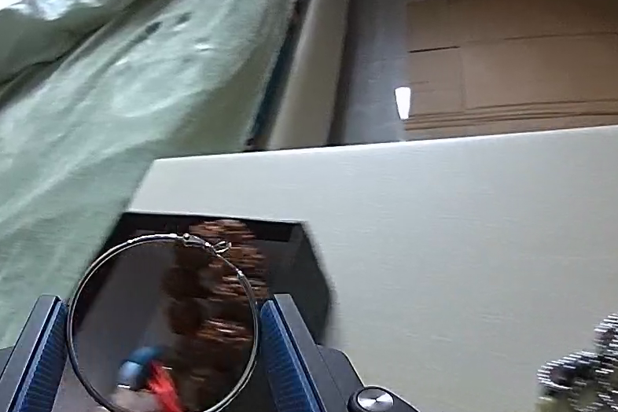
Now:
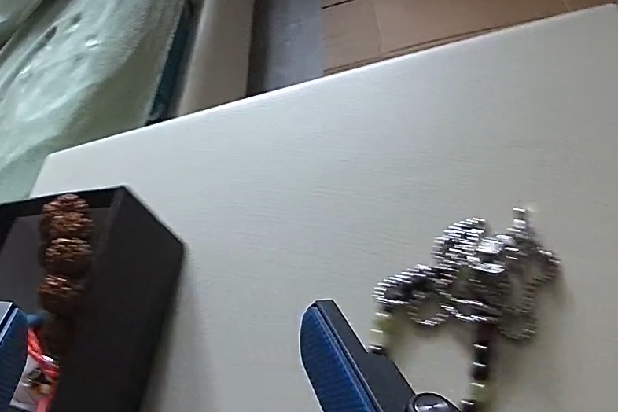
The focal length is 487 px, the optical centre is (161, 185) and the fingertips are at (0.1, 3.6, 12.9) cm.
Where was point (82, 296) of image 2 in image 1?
[251, 347]
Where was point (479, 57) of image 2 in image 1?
out of view
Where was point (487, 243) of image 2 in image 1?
out of view
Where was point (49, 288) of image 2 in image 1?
[219, 336]
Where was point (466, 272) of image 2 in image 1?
out of view
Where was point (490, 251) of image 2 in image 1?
out of view
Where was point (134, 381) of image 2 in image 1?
out of view
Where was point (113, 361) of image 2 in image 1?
out of view
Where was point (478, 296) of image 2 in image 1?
out of view
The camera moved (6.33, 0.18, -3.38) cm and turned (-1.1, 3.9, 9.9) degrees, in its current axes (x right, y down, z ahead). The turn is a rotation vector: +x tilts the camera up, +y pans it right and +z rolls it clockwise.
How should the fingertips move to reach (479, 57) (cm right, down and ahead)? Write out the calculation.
Same point in image 1: out of view, so can't triangulate
Depth ≈ 21.3 cm
Right of the camera ≈ 17.0 cm
Down from the camera ≈ -6.9 cm
From the fingertips = (right, down, depth) − fingertips = (17.0, -6.9, 21.3) − (0.1, 3.6, 12.9) = (16.9, -10.5, 8.4) cm
Between the fingers? no
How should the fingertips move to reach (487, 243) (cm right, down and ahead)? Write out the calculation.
Same point in image 1: out of view, so can't triangulate
Depth ≈ 15.5 cm
Right of the camera ≈ 12.5 cm
Down from the camera ≈ 2.2 cm
From the fingertips = (right, down, depth) − fingertips = (12.5, 2.2, 15.5) − (0.1, 3.6, 12.9) = (12.4, -1.4, 2.6) cm
Between the fingers? no
